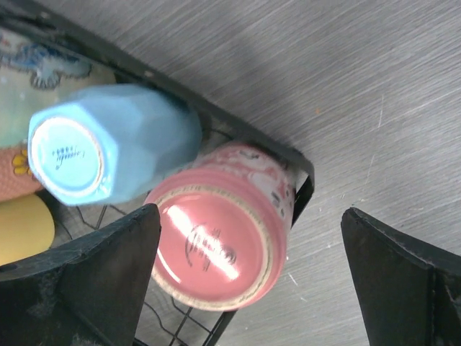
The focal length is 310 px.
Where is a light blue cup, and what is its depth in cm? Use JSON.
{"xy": [117, 136], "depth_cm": 17.4}
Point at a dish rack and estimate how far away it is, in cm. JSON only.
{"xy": [173, 324], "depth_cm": 34.6}
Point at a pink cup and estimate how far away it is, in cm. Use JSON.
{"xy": [225, 202], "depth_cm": 15.8}
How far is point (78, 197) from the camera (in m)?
0.183
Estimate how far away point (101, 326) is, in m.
0.093
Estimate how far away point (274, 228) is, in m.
0.161
